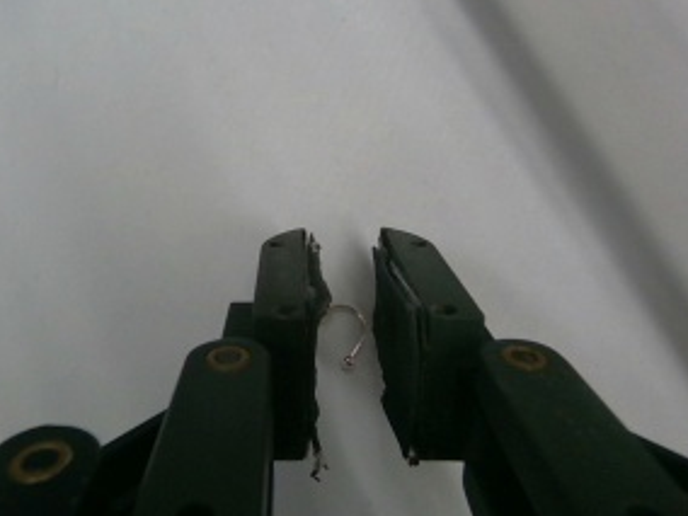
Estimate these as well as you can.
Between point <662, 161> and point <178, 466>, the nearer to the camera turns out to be point <178, 466>.
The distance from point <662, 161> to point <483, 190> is 0.044 meters.
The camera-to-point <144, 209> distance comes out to 0.125 meters.
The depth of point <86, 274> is 0.121 meters.
